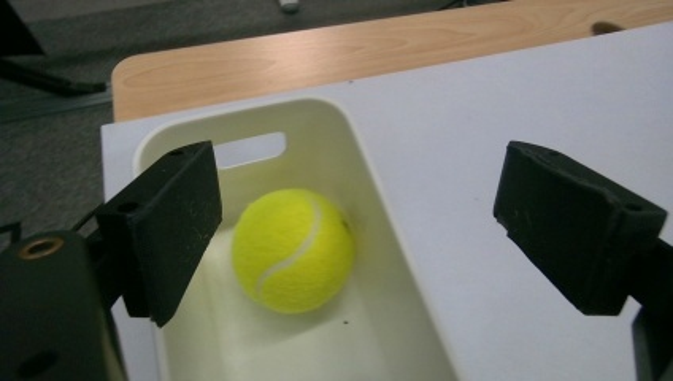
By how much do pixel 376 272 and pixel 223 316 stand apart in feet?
0.334

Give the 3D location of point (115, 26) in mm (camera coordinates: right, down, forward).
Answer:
(-852, -634, 1314)

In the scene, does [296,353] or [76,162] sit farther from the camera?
[76,162]

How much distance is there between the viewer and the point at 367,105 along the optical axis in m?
0.298

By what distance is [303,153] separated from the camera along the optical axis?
0.197 m

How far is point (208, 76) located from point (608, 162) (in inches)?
14.44

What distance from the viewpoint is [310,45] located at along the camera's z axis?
0.362 meters

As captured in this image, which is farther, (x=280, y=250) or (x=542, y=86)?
(x=542, y=86)

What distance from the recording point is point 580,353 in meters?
0.214

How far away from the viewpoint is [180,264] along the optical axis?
0.261 ft

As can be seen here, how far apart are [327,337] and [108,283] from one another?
0.162 meters

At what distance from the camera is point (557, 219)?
77mm

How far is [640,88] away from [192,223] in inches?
17.33

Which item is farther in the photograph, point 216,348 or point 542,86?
point 542,86

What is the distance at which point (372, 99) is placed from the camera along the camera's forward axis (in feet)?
0.991

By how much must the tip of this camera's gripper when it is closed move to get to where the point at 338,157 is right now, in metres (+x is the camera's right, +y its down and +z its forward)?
(-0.003, -0.012, 0.072)

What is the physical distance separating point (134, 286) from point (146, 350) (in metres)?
0.165

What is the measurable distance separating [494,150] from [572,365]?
0.530 ft

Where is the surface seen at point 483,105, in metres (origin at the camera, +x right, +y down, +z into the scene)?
(0.133, -0.077, 0.310)

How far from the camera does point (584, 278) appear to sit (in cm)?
7.0

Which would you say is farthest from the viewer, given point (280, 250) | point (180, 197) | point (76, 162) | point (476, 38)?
point (76, 162)

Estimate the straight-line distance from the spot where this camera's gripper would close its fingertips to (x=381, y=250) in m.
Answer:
0.061

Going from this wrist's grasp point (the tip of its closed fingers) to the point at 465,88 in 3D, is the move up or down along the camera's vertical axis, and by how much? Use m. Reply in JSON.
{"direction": "up", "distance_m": 0.091}

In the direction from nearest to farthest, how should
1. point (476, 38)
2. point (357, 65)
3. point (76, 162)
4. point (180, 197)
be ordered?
point (180, 197)
point (357, 65)
point (476, 38)
point (76, 162)

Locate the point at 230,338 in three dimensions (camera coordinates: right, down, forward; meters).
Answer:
(-0.062, 0.087, 0.202)

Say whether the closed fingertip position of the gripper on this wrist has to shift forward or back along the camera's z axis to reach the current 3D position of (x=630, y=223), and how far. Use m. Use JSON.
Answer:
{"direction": "back", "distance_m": 0.045}

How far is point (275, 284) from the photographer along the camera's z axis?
16.8 cm
